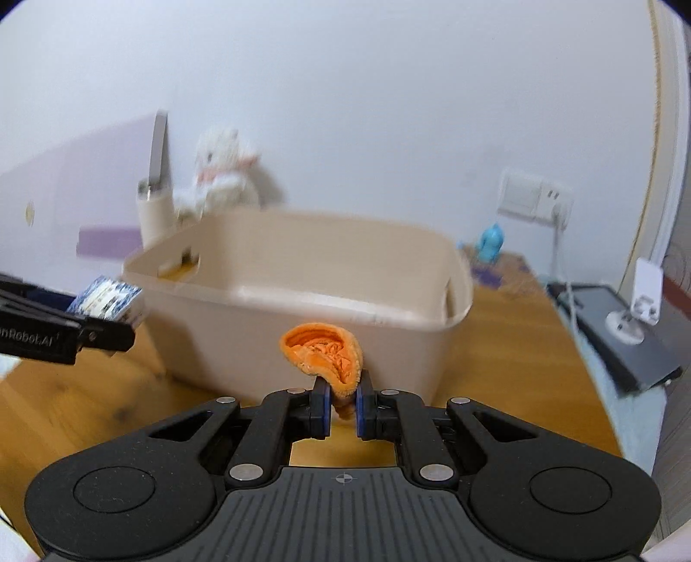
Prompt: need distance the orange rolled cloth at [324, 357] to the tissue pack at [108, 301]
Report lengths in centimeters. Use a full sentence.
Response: The vector from the orange rolled cloth at [324, 357] to the tissue pack at [108, 301] has a length of 14.8 cm.

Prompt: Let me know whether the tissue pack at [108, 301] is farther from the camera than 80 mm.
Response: Yes.

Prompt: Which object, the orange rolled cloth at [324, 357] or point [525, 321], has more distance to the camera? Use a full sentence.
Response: Seen from the camera, of the orange rolled cloth at [324, 357] and point [525, 321] the further one is point [525, 321].

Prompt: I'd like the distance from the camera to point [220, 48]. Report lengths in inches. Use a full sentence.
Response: The camera sees point [220, 48] at a depth of 20.1 in.

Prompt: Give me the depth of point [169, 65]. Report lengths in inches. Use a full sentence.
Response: In this image, the depth of point [169, 65] is roughly 21.2 in.

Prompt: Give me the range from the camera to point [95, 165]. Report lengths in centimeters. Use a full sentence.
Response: Point [95, 165] appears at a camera distance of 64.4 cm.

